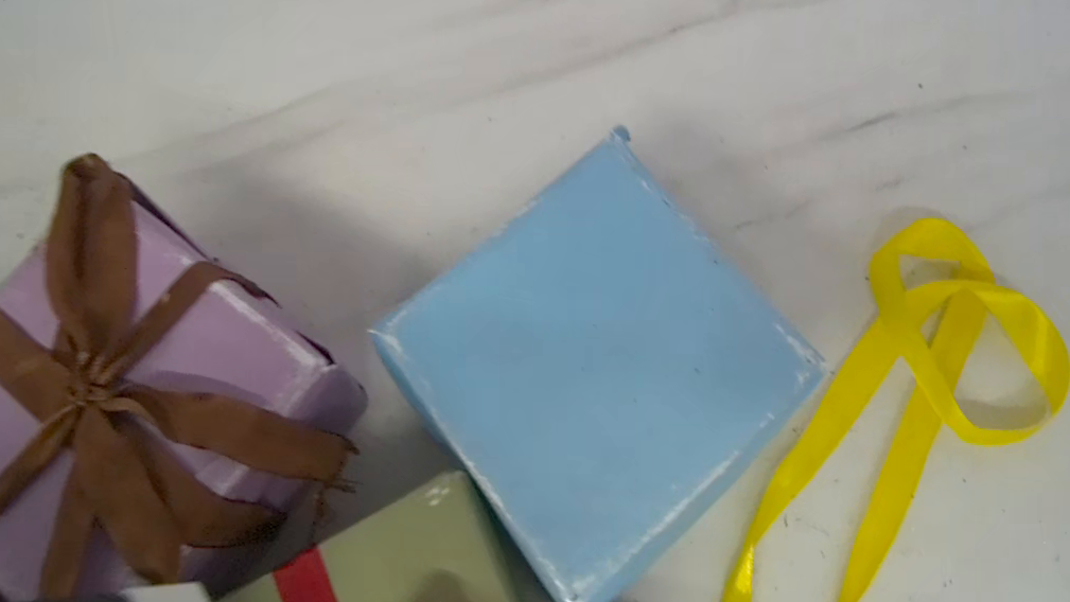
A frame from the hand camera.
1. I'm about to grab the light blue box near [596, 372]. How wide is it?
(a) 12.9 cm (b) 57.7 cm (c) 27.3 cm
a
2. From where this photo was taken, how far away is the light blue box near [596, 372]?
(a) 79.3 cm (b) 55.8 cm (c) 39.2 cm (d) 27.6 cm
d
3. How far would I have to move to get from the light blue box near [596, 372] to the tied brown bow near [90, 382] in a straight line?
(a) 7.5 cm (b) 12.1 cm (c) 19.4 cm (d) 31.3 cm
c
